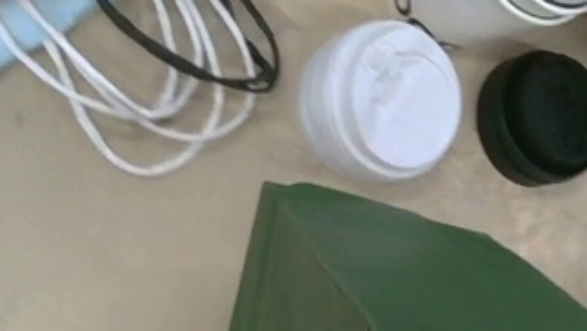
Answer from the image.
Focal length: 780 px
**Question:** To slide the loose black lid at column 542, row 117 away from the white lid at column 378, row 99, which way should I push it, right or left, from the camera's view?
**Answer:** Right

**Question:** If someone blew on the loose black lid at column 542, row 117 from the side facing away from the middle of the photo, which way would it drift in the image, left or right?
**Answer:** Left

